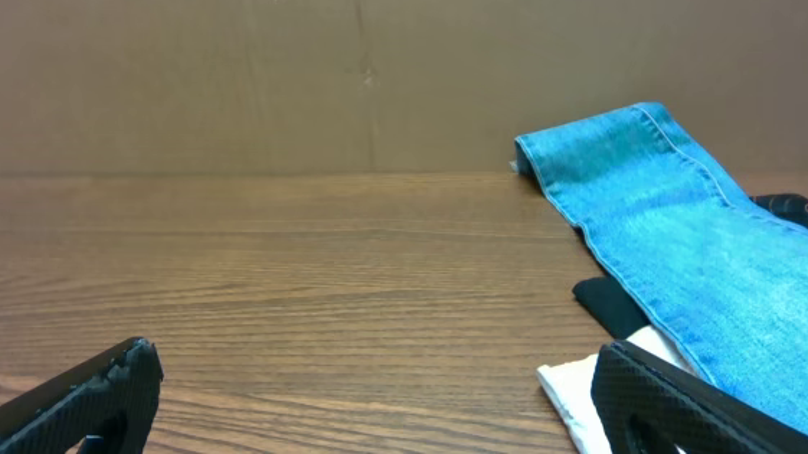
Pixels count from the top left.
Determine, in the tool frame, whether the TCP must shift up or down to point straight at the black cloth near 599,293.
Down.

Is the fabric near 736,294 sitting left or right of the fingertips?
Right.

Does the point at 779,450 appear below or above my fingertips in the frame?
Below.

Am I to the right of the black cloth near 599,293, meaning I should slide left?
No.

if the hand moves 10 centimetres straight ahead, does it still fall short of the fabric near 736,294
Yes.

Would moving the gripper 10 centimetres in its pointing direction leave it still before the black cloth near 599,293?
Yes.

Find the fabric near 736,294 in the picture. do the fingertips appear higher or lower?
Lower.

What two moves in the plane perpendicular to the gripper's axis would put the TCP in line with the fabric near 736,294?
Right 24.7 centimetres and down 12.5 centimetres.

